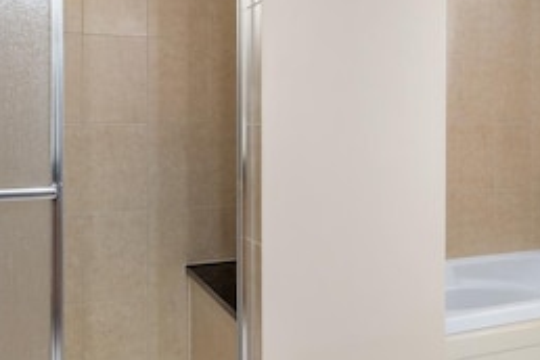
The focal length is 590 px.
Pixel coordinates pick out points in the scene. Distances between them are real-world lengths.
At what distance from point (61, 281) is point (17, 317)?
144 mm

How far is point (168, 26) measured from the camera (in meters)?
2.67

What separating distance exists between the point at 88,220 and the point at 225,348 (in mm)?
855

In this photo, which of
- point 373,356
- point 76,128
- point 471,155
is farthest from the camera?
point 471,155

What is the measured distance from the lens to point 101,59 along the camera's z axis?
2.59 meters

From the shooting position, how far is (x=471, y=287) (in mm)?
3272

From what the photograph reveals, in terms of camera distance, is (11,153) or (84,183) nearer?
(11,153)

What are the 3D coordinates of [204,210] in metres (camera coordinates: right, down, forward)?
(-0.30, 0.13, 2.80)

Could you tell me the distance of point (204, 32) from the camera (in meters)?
2.72

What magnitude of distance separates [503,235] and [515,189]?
0.28 m

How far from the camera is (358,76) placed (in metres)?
1.91

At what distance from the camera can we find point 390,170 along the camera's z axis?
197cm

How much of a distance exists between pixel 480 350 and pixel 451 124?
1.35m

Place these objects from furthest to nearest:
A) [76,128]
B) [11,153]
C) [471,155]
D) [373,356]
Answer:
[471,155] → [76,128] → [373,356] → [11,153]

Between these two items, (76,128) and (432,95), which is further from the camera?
(76,128)

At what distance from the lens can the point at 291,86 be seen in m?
1.83

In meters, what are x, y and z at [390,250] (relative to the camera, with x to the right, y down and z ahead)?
(0.41, 0.23, 2.00)

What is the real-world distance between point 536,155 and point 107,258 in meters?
2.46

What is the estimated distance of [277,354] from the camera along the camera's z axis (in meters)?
1.88

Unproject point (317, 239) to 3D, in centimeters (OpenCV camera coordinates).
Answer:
(16, 19, 189)

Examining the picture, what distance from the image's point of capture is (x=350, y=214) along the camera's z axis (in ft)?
6.34

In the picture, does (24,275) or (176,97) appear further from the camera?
(176,97)

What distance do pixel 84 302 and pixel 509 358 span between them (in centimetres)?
179
